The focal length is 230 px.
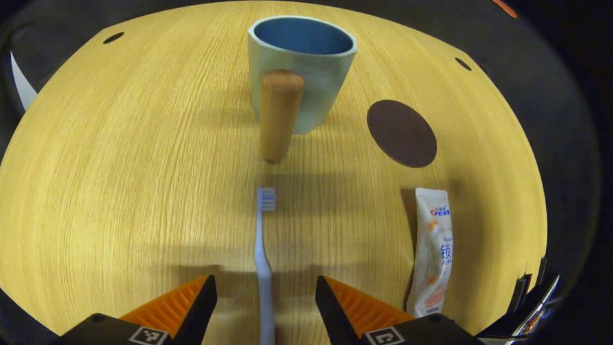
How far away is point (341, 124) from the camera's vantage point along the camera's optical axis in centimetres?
20.9

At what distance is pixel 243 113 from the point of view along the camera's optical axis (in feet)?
0.645

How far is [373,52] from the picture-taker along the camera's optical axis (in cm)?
29.2

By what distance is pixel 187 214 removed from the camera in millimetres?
146

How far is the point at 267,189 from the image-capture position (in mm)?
168

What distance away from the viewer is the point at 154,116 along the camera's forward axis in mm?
177

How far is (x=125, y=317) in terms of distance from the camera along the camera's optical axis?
0.054 metres

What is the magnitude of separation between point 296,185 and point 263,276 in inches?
3.30

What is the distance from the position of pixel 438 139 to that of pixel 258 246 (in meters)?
0.251

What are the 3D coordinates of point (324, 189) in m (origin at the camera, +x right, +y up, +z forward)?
(0.015, -0.015, 0.177)

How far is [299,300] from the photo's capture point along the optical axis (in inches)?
5.41

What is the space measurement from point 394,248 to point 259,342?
141mm

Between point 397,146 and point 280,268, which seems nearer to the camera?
point 280,268

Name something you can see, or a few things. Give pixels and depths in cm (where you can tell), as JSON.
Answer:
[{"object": "pale blue toothbrush", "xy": [264, 278], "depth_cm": 13.8}, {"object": "wooden desktop", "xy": [136, 161], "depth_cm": 15.3}, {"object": "wooden handle", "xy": [276, 114]}, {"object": "dark round coaster", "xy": [403, 132], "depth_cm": 22.4}, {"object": "light blue cup", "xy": [303, 69], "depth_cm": 12.5}, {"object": "white toothpaste tube", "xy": [433, 249]}]

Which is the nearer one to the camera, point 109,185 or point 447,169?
point 109,185

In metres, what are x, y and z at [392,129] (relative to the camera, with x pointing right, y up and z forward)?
(0.095, 0.053, 0.221)

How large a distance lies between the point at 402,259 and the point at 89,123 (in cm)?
37.0
